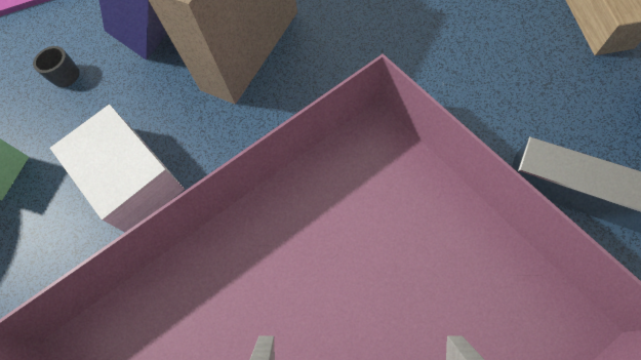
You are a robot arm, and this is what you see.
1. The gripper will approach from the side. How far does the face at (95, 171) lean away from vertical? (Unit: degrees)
~90 degrees
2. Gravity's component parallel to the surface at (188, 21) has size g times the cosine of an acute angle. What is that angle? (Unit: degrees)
~0 degrees
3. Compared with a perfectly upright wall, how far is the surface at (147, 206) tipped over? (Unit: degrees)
~0 degrees
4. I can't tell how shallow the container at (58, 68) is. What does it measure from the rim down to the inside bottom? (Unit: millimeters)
~18mm
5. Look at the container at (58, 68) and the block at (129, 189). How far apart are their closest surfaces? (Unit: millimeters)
~84mm
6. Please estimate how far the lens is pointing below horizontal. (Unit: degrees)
~64 degrees
